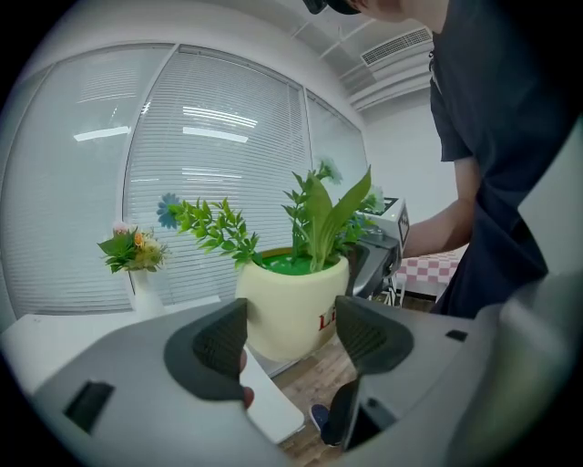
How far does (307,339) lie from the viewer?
0.08 metres

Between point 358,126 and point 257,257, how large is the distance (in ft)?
6.54

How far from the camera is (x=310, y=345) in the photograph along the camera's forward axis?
8.0 centimetres

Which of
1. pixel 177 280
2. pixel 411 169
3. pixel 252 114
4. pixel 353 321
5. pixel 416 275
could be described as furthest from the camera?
pixel 411 169

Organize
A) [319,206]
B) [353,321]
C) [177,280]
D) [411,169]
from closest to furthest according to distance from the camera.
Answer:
1. [353,321]
2. [319,206]
3. [177,280]
4. [411,169]

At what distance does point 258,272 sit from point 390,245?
0.15 meters

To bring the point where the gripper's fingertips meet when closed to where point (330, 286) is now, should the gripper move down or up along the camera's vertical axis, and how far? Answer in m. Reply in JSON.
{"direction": "up", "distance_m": 0.020}

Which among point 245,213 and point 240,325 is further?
point 245,213

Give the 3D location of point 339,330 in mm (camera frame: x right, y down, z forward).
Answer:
(31, 66, 79)

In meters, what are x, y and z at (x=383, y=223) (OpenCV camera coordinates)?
(0.123, -0.014, 0.166)

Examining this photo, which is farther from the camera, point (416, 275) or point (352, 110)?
point (352, 110)

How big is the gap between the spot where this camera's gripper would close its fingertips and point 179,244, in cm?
57.3

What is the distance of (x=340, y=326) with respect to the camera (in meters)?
0.08

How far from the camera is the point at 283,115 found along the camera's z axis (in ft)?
2.37

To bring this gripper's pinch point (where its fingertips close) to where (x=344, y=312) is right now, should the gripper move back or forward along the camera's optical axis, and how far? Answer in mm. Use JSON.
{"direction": "back", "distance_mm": 35}

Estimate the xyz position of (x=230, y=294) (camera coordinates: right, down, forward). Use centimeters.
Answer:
(-29.5, 28.3, 57.3)

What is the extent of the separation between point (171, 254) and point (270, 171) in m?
0.60

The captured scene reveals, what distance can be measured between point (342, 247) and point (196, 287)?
2.081ft

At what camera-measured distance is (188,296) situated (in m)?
0.47

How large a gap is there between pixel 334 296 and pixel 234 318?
0.06 metres

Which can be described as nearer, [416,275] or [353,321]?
[353,321]

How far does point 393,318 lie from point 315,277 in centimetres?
4.5

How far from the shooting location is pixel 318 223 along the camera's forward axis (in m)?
0.09

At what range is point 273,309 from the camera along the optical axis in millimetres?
76

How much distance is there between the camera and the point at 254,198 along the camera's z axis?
64.3 centimetres

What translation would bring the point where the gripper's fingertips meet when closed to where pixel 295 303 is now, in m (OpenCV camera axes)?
(-0.007, -0.013, -0.035)

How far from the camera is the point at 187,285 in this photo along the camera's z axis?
465mm
